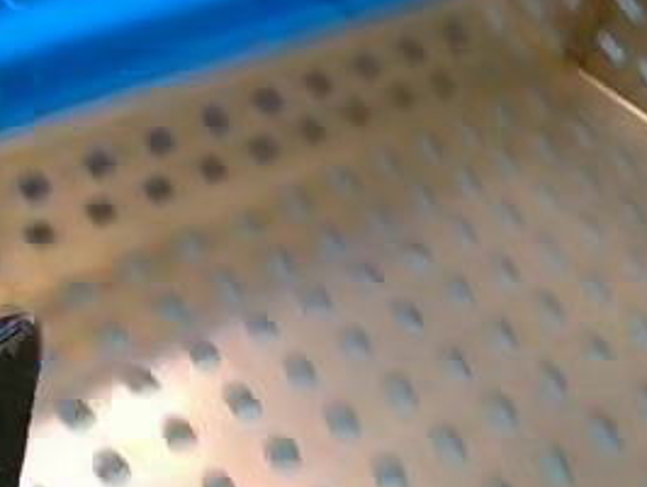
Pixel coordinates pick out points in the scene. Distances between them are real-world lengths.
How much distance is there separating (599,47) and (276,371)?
0.15m

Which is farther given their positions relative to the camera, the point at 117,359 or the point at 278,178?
the point at 278,178

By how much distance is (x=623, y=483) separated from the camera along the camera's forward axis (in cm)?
19.4

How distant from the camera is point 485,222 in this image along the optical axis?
0.24 meters

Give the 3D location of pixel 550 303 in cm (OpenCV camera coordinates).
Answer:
(5.3, 1.4, 22.8)

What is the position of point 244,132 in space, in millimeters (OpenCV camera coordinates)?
(-19, -26, 229)

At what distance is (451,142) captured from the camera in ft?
0.87

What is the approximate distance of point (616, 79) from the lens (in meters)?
0.29

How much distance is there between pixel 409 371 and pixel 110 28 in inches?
3.75

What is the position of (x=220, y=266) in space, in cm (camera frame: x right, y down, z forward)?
(-2.4, 0.6, 22.2)

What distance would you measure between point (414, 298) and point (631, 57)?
11.2cm

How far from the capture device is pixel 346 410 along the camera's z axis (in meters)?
0.20

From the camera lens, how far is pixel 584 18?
28.8 centimetres

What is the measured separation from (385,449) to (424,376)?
0.071 ft

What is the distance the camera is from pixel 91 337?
20.4 centimetres

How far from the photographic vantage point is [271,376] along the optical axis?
0.20 metres

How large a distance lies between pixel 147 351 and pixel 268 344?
0.086 ft

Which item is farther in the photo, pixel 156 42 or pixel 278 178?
pixel 278 178

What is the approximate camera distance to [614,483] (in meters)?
0.19

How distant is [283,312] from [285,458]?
3.8 cm
